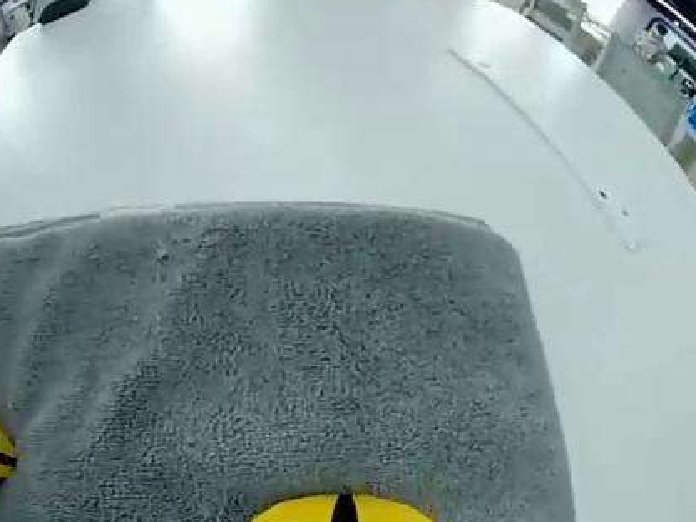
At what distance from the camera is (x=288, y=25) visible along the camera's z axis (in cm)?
31.3

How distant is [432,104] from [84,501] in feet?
1.07

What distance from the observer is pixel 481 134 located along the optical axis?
25.8 cm

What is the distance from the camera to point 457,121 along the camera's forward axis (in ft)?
0.85

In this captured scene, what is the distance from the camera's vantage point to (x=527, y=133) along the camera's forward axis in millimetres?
287

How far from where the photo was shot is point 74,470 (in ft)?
0.27

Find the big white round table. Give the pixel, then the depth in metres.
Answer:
(290,87), 0.238 metres

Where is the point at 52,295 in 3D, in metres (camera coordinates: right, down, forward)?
(-0.132, 0.008, 0.118)

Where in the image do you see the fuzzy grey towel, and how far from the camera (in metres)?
(241, 355), 0.121 metres

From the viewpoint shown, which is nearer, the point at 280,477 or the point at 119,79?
the point at 280,477

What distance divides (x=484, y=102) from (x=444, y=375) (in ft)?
0.90

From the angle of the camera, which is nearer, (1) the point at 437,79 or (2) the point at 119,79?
(2) the point at 119,79

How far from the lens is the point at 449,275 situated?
0.16 metres

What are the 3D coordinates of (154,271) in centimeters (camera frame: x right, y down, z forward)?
(-8.1, 0.2, 13.4)

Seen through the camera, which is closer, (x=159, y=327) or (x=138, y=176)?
(x=159, y=327)

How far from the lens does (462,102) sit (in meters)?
0.28

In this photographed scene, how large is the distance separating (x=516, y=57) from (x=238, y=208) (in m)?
0.51

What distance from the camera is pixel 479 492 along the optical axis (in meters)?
0.10

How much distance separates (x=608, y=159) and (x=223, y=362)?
17.57 inches
